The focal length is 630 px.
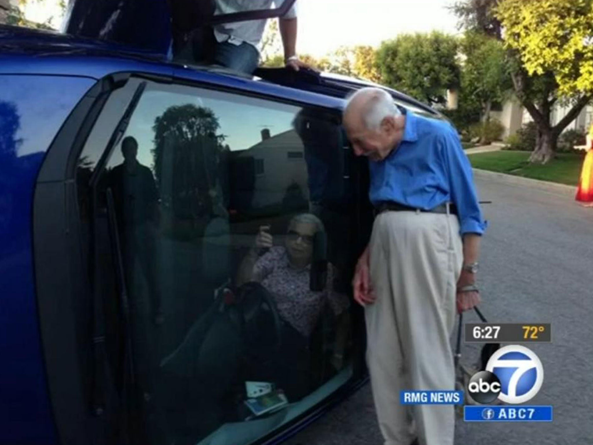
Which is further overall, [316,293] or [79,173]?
[316,293]

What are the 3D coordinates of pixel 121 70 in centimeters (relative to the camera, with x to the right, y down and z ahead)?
(-50, -43, 179)

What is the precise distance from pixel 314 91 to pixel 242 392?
1333mm

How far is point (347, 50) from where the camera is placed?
52031 millimetres

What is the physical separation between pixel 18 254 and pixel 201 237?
641mm

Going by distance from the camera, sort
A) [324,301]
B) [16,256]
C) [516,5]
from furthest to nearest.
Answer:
[516,5]
[324,301]
[16,256]

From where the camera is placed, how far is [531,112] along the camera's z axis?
19.5 metres

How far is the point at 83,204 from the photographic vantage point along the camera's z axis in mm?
1692

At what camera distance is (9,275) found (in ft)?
5.30

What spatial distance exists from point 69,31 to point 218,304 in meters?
1.53

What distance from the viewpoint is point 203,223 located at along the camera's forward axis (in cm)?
213

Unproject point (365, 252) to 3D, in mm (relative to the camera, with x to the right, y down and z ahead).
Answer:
(299, 129, 2725)

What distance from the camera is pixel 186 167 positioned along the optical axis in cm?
206

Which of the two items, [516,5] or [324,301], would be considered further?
[516,5]

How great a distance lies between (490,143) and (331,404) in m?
29.9

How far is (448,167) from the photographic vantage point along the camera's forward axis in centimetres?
249

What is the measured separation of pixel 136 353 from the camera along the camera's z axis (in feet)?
6.15

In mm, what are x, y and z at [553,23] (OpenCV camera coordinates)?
(5909, -4589, 14422)

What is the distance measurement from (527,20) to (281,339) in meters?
14.6

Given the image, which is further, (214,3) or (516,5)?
(516,5)

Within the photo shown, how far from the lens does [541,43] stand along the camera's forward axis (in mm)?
14805

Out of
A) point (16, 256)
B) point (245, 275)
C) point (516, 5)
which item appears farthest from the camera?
point (516, 5)

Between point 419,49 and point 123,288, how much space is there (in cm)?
3197
